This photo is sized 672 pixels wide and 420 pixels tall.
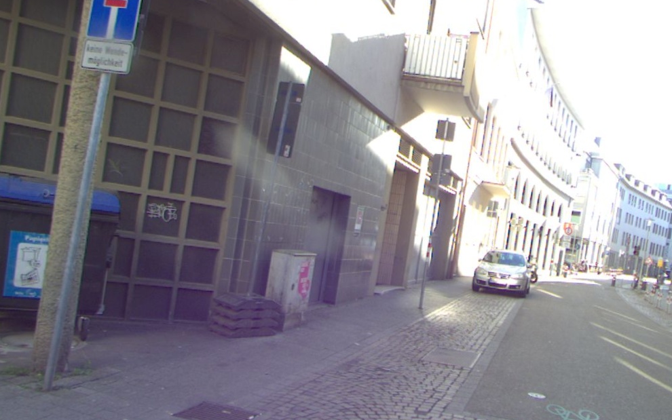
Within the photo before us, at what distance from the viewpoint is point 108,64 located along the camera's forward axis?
522cm

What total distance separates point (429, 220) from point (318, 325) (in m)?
12.1

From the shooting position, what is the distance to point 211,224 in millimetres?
8459

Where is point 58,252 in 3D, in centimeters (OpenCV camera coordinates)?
(-215, 32, 548)

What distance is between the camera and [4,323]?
7.26 meters

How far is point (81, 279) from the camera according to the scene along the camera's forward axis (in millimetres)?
5622

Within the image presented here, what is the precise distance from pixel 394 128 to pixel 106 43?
9456 mm

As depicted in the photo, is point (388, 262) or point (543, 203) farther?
point (543, 203)

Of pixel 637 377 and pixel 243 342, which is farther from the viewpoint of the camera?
pixel 637 377

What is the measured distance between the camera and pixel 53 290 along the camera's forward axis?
5.47m

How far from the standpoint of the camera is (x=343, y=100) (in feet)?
36.0

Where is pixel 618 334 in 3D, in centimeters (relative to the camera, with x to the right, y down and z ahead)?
(622, 263, 1411)

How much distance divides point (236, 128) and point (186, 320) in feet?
7.69

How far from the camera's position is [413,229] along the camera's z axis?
57.5ft

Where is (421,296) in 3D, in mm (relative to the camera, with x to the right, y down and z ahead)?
(2199, 2136, 16825)

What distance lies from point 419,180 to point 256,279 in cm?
962

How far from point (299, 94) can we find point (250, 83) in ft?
2.34

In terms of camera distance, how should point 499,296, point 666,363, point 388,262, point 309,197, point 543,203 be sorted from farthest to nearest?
point 543,203, point 499,296, point 388,262, point 666,363, point 309,197

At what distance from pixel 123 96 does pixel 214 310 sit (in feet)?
8.62

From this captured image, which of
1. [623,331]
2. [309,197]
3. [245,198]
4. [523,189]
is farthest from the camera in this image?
[523,189]

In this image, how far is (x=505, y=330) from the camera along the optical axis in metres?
12.6

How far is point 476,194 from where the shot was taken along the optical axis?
28.4 metres

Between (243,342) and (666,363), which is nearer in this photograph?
(243,342)
